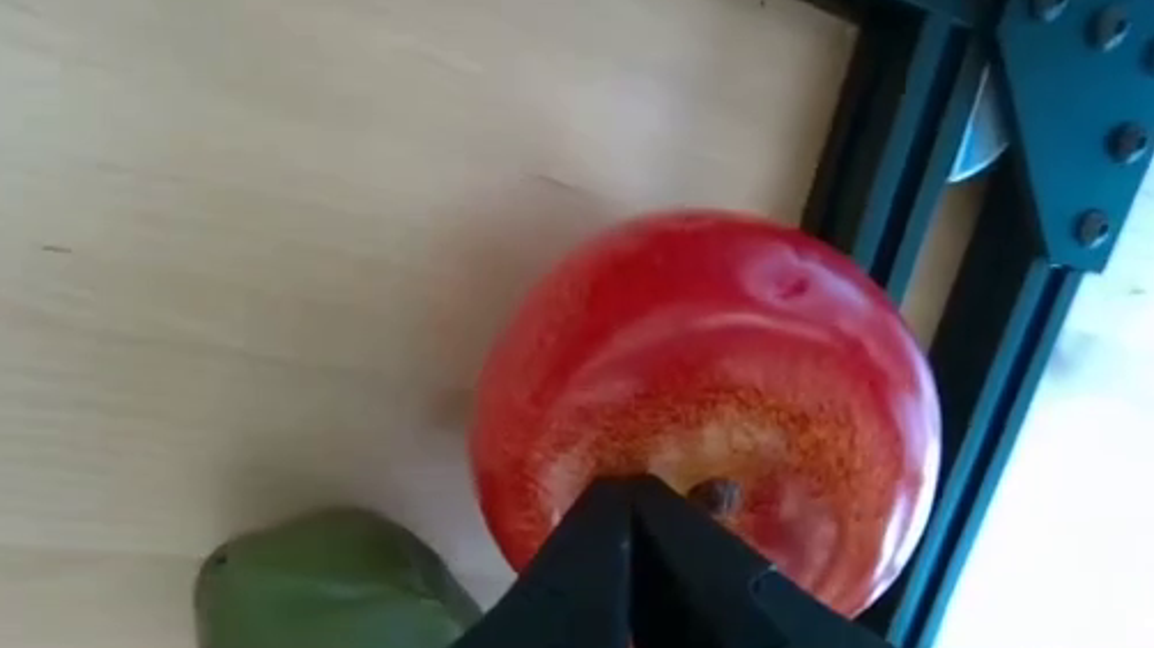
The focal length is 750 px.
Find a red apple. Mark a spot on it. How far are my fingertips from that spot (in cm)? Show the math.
Where the fingertips would meet: at (607, 525), depth ≈ 10.9 cm
Red apple: at (709, 398), depth ≈ 11.1 cm
Forward = object depth - fingertip depth = 11.1 - 10.9 = 0.2 cm
Right of the fingertips ≈ 1.5 cm
Down from the fingertips ≈ -1.8 cm
Straight-line distance = sqrt(forward^2 + right^2 + down^2) = sqrt(0.2^2 + 1.5^2 + (-1.8)^2) = 2.4 cm
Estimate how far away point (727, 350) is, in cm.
11.0
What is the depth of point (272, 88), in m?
0.140
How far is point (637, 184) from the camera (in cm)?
16.5
